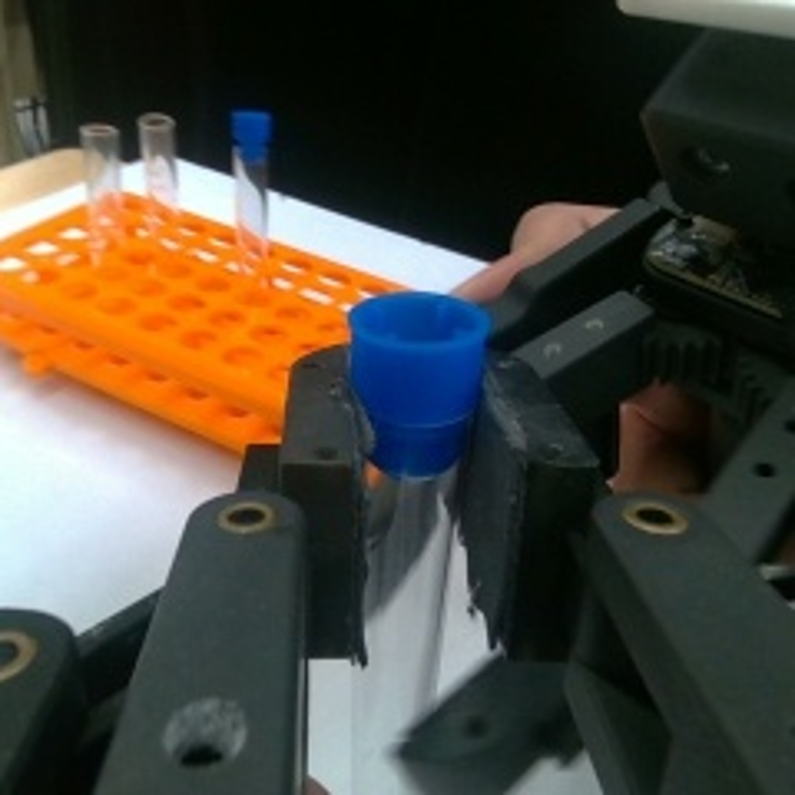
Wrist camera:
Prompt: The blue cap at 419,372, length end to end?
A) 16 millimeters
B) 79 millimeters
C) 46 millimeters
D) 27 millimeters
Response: D) 27 millimeters

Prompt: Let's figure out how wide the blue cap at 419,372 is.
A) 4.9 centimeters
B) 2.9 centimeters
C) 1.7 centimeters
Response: C) 1.7 centimeters

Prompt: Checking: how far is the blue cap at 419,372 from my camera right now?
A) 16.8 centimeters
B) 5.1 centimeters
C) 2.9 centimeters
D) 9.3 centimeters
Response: D) 9.3 centimeters

